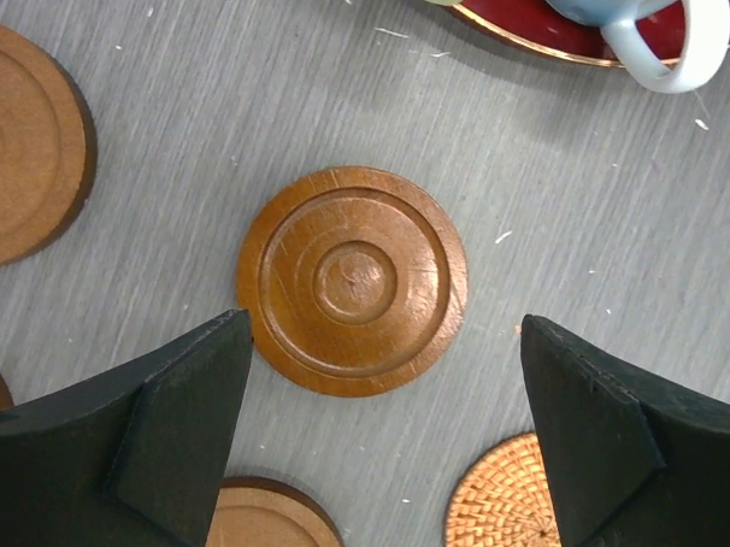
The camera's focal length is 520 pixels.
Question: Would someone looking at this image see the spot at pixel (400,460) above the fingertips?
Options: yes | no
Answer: no

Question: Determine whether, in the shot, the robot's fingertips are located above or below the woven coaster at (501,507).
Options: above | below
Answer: above

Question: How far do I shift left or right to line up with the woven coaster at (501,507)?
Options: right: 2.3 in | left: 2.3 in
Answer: right: 2.3 in

